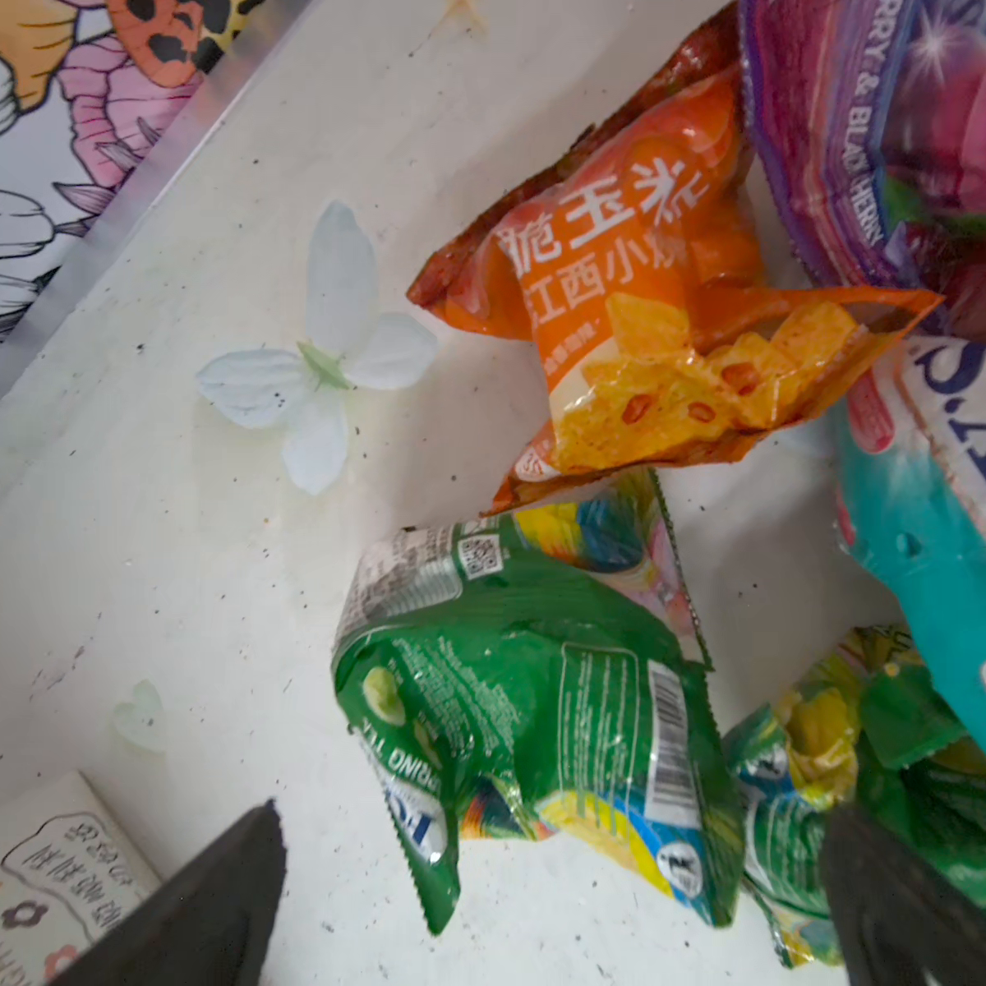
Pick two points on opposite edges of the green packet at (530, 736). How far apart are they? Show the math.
Real span: about 9.6 cm
Opposite edges: (375, 776), (708, 691)
Apparent span = sqrt((708 - 375)^2 + (776 - 691)^2) = 344 px
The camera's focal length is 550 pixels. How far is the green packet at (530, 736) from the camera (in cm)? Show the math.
Depth = focal length * real span / apparent span = 550 * 9.6 / 344 = 15.3 cm
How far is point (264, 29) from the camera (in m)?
0.26
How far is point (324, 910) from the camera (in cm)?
25.2
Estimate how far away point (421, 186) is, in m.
0.23
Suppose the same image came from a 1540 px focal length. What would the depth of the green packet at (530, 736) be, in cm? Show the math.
Depth = focal length * real span / apparent span = 1540 * 9.6 / 344 = 43.0 cm
